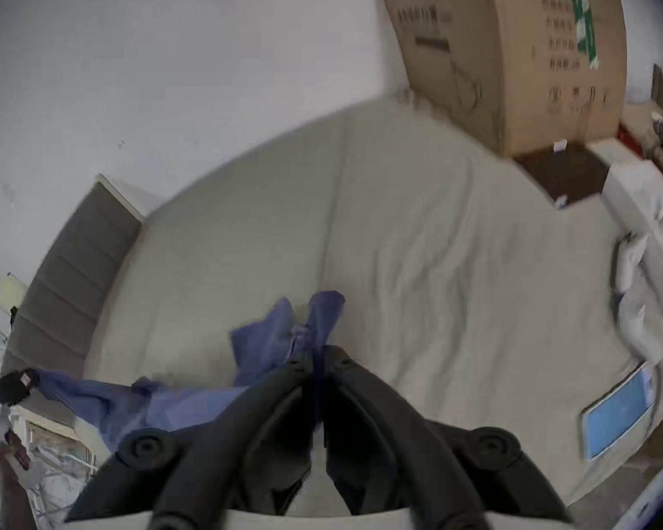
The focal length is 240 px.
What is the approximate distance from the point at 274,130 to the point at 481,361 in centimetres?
101.5

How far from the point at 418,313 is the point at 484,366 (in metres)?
0.12

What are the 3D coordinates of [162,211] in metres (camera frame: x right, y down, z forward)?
(-0.846, -0.262, 0.998)

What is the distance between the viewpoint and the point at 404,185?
18.57 inches

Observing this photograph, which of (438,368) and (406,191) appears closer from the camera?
(438,368)

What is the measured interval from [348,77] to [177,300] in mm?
951

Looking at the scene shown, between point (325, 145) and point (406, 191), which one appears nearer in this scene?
point (406, 191)

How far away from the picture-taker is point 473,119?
456mm

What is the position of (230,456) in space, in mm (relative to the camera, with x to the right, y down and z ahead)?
(-24, 48, 45)

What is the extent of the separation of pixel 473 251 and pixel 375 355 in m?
0.22

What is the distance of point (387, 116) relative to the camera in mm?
671

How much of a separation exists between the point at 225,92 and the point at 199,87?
0.11m

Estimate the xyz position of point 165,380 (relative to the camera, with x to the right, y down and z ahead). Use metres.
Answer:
(-0.357, 0.260, 0.409)

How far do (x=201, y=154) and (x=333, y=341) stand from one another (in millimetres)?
1017

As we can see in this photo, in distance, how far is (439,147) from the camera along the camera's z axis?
1.645ft

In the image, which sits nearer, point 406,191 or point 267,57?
point 406,191

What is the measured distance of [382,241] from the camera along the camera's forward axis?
0.42m

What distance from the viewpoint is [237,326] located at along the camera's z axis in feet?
1.40

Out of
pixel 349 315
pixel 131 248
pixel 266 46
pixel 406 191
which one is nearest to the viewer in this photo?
pixel 349 315

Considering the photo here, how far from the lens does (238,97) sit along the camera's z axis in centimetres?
74.3

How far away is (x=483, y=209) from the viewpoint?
14.69 inches

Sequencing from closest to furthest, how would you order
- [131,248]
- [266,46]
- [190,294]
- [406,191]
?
[406,191], [190,294], [266,46], [131,248]

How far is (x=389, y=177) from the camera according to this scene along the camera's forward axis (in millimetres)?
502
